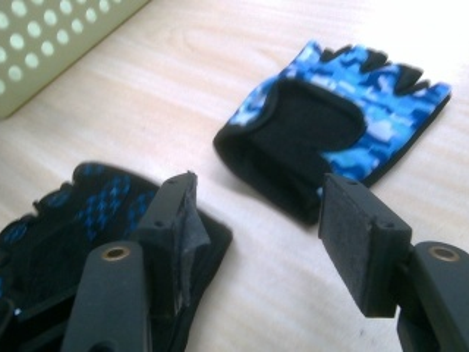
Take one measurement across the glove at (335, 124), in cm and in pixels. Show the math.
Actual size ~ 8.1 cm
Opposite edges: (282, 70), (383, 172)
Apparent size = sqrt((383 - 282)**2 + (172 - 70)**2) = 144 px
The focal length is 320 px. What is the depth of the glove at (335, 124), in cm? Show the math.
Depth = focal length * actual size / apparent size = 320 * 8.1 / 144 = 18.0 cm
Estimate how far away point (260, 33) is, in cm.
24.2
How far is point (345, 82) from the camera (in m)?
0.185
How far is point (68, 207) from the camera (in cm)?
16.7
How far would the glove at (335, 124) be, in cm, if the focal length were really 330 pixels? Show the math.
Depth = focal length * actual size / apparent size = 330 * 8.1 / 144 = 18.6 cm
